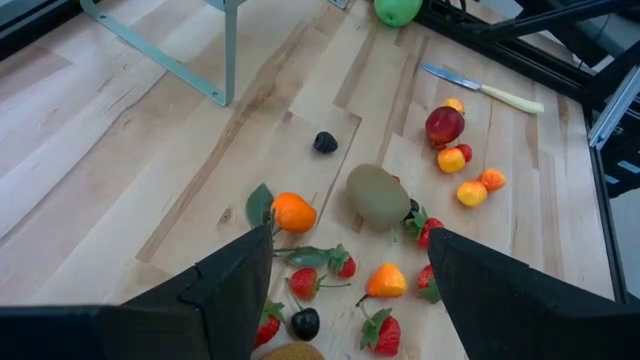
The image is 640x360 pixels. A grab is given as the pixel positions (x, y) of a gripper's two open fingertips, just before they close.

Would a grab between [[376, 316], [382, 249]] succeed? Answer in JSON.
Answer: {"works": false, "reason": "blocked"}

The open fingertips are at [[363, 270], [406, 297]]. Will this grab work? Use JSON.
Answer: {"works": true}

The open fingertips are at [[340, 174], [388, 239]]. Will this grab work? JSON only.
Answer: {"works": true}

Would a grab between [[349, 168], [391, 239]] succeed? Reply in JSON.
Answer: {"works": true}

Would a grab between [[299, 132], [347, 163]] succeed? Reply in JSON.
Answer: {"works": true}

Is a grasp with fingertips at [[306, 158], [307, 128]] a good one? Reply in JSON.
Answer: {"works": false, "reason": "slips"}

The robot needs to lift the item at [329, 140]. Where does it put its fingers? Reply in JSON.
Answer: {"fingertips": [[307, 136], [341, 157]]}

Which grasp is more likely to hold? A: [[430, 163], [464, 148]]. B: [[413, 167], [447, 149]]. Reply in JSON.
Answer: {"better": "A", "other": "slips"}

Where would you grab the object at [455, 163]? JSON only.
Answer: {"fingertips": [[428, 152], [466, 174]]}

